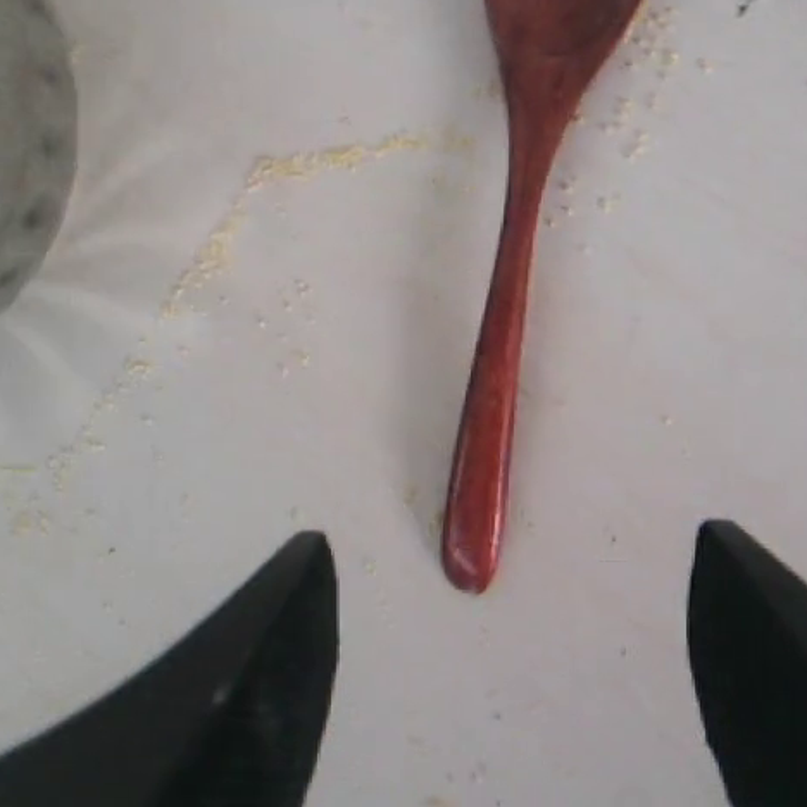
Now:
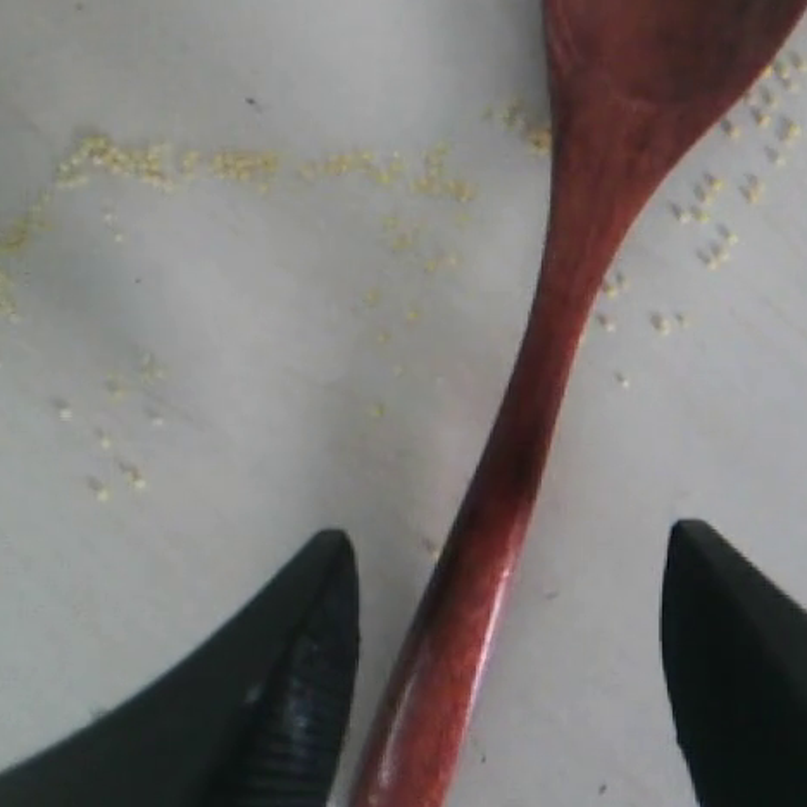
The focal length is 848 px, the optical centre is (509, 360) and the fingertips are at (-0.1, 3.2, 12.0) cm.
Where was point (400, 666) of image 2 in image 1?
[457, 446]
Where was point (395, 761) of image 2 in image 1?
[463, 514]
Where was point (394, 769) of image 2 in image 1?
[463, 520]
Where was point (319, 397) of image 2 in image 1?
[400, 294]
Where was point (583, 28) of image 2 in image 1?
[517, 22]
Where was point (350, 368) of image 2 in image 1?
[415, 272]
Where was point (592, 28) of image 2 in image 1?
[522, 21]
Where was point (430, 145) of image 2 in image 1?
[445, 119]
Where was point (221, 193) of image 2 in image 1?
[333, 177]
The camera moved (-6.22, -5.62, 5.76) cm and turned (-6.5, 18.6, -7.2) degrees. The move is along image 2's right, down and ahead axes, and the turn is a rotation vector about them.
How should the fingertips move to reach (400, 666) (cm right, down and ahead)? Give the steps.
Match in image 1: (457, 446)
Lens distortion: small
Without the rotation = (457, 446) rotated by (6.5, -18.6, 7.2) degrees = (161, 326)
Parallax in y = 326 - 666 = -340 px
Pixels from centre = 326 - 360 = -34 px
Depth = (focal length · move down - pixels from centre · move ahead) / parallax = (848 · (-5.62) - (-34) · 5.76) / (-340) = (-4765.76 - (-195.84)) / (-340) = -4569.92 / (-340) = 13.4 cm
Right of the camera = (x - centre x) · depth / focal length = (400 - 509) · 13.4 / 848 = -1.7 cm
Down from the camera = (y - centre y) · depth / focal length = (666 - 360) · 13.4 / 848 = 4.8 cm
From the fingertips = (right, down, depth) - fingertips = (-1.7, 4.8, 13.4) - (-0.1, 3.2, 12.0) = (-1.6, 1.6, 1.4) cm
Between the fingers? no
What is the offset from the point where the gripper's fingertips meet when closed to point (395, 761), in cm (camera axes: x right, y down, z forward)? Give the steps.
Match in image 1: (463, 514)
Lens distortion: small
Without the rotation = (463, 514) rotated by (6.5, -18.6, 7.2) degrees = (160, 398)
Parallax in y = 398 - 761 = -363 px
Pixels from centre = 398 - 360 = 38 px
Depth = (focal length · move down - pixels from centre · move ahead) / parallax = (848 · (-5.62) - 38 · 5.76) / (-363) = (-4765.76 - 218.88) / (-363) = -4984.64 / (-363) = 13.7 cm
Right of the camera = (x - centre x) · depth / focal length = (395 - 509) · 13.7 / 848 = -1.8 cm
Down from the camera = (y - centre y) · depth / focal length = (761 - 360) · 13.7 / 848 = 6.5 cm
From the fingertips = (right, down, depth) - fingertips = (-1.8, 6.5, 13.7) - (-0.1, 3.2, 12.0) = (-1.7, 3.3, 1.7) cm
Between the fingers? no
